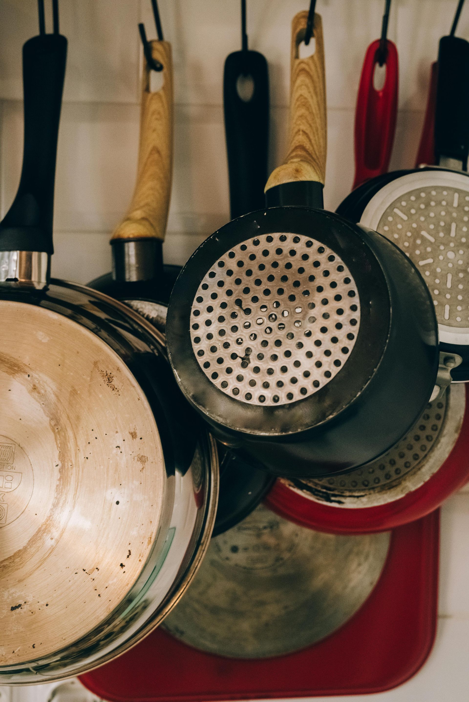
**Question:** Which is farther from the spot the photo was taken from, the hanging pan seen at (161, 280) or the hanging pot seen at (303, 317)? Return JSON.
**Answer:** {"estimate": "hanging pan"}

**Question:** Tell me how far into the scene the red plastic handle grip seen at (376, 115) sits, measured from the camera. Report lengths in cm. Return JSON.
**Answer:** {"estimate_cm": 57.4}

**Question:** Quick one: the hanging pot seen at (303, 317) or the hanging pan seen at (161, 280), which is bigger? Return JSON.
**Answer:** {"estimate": "hanging pan"}

